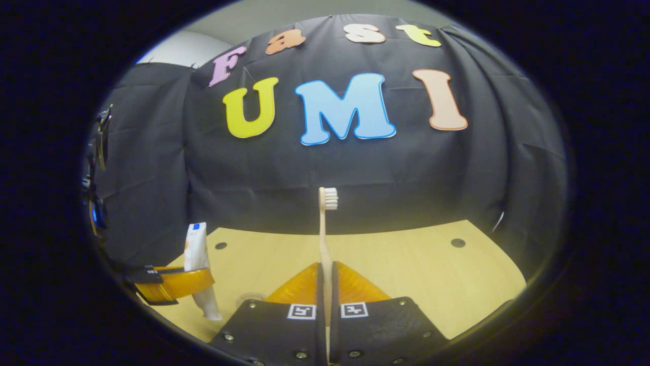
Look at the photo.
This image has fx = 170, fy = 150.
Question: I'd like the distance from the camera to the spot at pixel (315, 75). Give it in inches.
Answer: 21.7 inches

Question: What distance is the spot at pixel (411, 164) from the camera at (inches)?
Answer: 21.6 inches

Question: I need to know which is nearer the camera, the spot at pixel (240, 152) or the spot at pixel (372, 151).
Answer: the spot at pixel (372, 151)

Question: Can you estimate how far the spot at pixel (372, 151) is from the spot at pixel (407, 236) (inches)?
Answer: 14.7 inches

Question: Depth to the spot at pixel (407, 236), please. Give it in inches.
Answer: 20.0 inches

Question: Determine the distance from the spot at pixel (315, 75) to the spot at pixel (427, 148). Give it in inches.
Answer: 22.6 inches

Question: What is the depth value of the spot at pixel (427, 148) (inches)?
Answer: 20.2 inches

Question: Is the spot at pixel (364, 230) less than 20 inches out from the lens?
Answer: no

